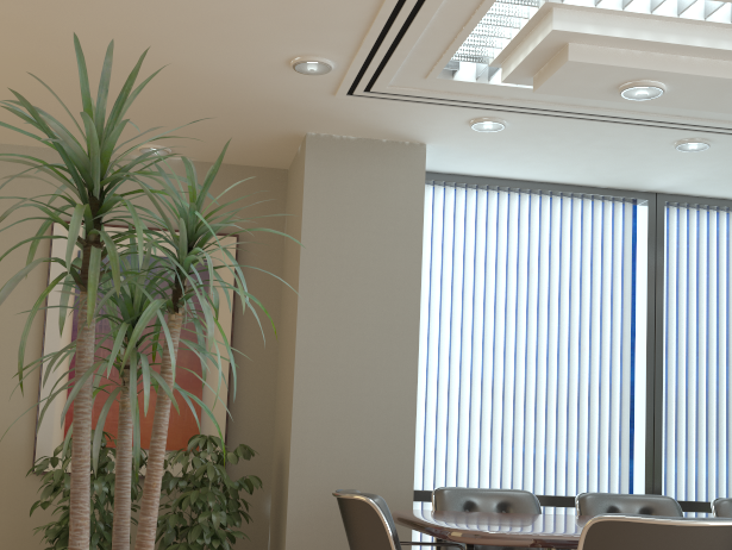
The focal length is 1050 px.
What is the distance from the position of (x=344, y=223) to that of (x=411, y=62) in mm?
1493

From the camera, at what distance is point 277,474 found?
6981mm

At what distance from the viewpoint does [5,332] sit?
7.10 metres

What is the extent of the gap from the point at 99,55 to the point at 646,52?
2.78m

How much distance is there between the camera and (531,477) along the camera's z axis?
7.51m

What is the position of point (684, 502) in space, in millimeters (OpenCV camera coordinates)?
(2311, 1654, 7603)

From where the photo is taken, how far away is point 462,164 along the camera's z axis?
7.38m

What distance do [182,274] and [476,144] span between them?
4.45m

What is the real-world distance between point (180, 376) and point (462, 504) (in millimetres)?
2400

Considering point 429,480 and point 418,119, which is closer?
point 418,119

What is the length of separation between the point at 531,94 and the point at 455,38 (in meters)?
0.90

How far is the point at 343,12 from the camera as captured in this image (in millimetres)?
4911

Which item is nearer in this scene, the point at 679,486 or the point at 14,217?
the point at 14,217

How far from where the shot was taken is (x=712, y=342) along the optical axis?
7.93 meters

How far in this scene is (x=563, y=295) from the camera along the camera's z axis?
7751 mm

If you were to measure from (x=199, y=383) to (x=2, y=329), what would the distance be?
139 centimetres

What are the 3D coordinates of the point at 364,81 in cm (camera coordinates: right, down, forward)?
(-1, -105, 576)

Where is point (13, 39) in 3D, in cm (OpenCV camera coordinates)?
(-180, -120, 539)

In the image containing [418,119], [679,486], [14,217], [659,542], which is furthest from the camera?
[679,486]

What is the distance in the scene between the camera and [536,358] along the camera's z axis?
303 inches

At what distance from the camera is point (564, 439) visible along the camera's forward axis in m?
7.60

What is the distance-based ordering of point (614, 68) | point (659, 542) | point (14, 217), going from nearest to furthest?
point (659, 542) < point (614, 68) < point (14, 217)

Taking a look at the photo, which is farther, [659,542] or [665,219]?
[665,219]
